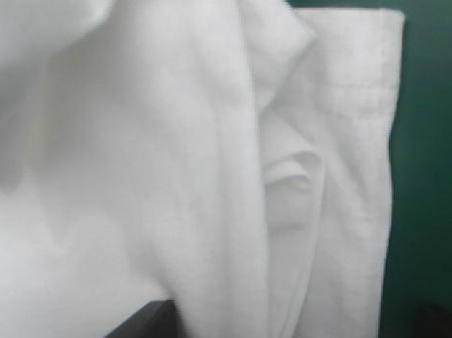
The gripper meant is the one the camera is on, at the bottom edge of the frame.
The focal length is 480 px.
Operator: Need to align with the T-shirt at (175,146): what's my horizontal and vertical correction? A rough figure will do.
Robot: 1 inch to the left, then 2 inches up
